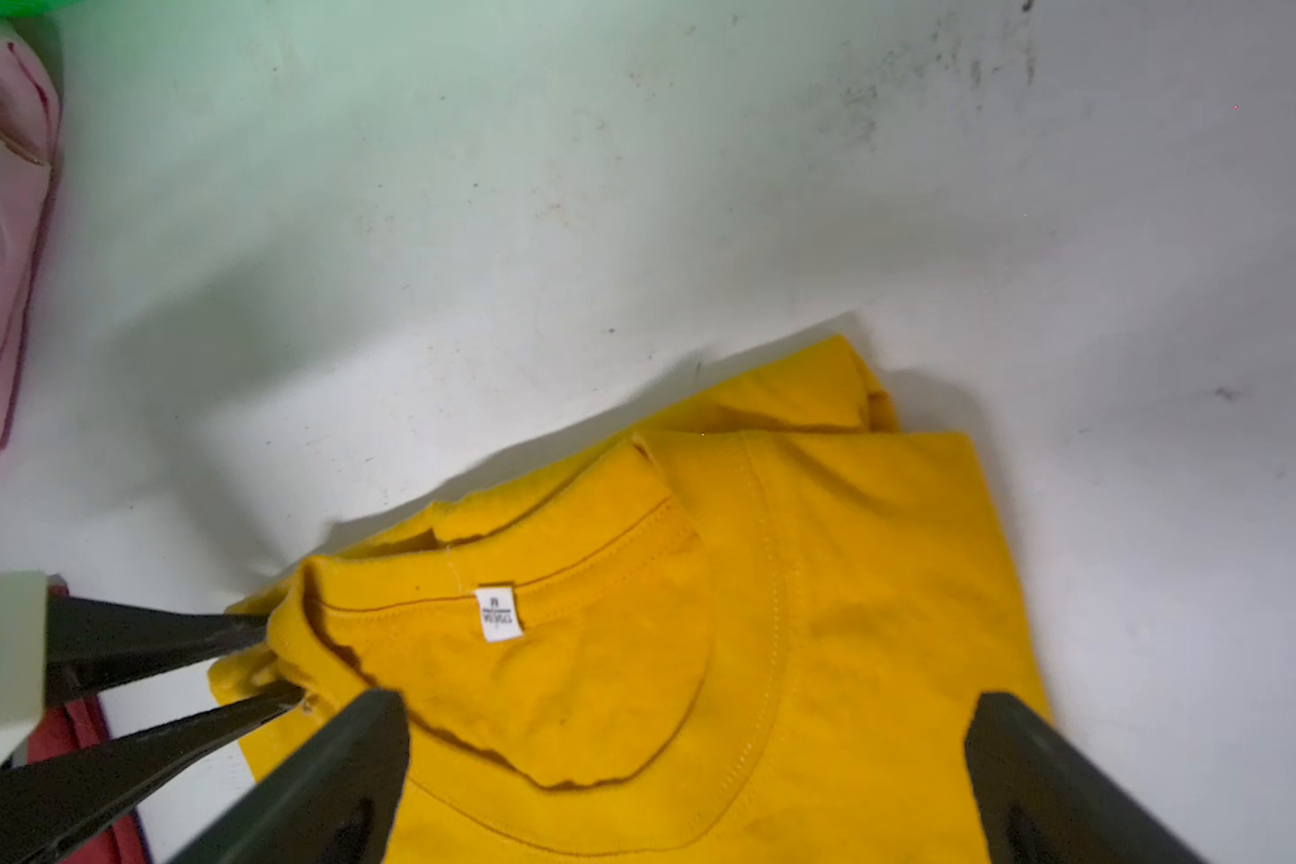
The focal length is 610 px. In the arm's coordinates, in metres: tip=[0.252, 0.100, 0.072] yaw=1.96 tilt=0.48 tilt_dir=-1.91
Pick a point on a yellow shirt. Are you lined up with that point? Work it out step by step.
Yellow shirt: pixel (832, 591)
Spot straight below the gripper: (760, 563)
Error right in the image ≈ 0.018 m
Error up in the image ≈ -0.004 m
Image right, in the arm's axes = (cos(yaw), sin(yaw)) = (cos(1.96), sin(1.96)) = (-0.379, 0.925)
Image up, in the arm's axes = (-sin(yaw), cos(yaw)) = (-0.925, -0.379)
Move = error right × image right + error up × image up = 0.018 × (-0.379, 0.925) + (-0.004) × (-0.925, -0.379) = (-0.003, 0.018) m
Target = tip + move = (0.252, 0.100) + (-0.003, 0.018) = (0.249, 0.118) m
Distance to move = √((-0.003)² + 0.018²) = 0.018 m
Lined up (within 0.02 m)? 0.018 < 0.02, so yes
